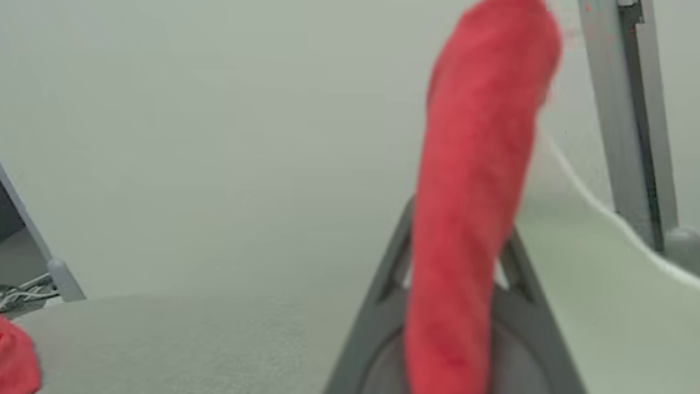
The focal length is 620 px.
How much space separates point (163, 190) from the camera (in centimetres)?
95.0

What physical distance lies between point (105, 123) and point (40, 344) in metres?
0.436

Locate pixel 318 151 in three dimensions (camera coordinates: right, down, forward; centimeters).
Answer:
(-3.7, -5.7, 77.3)

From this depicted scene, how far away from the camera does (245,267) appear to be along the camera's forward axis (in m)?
0.945

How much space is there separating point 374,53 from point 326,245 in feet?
0.949

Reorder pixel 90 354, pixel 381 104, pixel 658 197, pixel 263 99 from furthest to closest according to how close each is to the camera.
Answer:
pixel 263 99 > pixel 381 104 > pixel 658 197 > pixel 90 354

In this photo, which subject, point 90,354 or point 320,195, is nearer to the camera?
point 90,354

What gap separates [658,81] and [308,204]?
463 millimetres

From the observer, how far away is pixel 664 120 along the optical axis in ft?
1.799

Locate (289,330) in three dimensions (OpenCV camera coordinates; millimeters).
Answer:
(-41, 95, 454)

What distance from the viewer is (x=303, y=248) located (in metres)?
0.869

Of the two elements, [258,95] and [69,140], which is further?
[69,140]

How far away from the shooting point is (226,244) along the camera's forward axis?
94.4 cm

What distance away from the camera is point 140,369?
470 mm

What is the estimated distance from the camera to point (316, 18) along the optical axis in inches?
26.85

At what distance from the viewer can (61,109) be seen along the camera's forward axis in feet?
3.182

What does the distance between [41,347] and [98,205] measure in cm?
50.5
